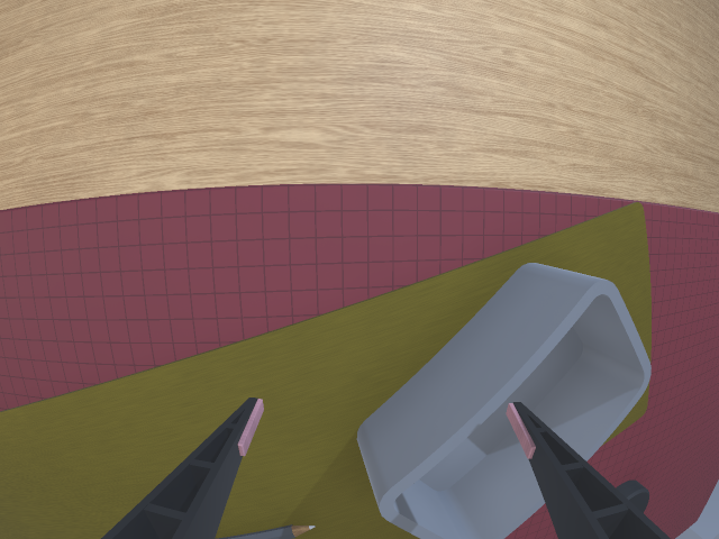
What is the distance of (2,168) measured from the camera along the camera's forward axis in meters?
0.810

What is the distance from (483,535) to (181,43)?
1240 millimetres

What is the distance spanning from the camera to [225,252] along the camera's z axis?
191 mm

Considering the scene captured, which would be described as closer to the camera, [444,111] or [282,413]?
[282,413]

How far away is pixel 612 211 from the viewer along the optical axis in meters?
0.228

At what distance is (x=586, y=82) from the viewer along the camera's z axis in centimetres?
111.4

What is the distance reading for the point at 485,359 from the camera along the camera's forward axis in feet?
0.586

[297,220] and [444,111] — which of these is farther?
[444,111]

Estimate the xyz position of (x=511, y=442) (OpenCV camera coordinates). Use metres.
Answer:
(0.106, 0.121, 0.227)

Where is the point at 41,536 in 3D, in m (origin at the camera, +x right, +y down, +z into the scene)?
(-0.290, 0.243, 0.187)

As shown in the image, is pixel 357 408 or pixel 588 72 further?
pixel 588 72

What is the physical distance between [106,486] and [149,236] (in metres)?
0.187

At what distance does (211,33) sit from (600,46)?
1442mm

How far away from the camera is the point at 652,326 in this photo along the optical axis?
0.258 metres

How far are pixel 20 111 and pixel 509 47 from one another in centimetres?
166.3

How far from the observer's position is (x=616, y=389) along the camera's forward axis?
192mm

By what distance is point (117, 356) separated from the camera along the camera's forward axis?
0.614 feet

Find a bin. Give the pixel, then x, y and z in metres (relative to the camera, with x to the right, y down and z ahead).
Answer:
(481,381), at (0.059, 0.054, 0.169)
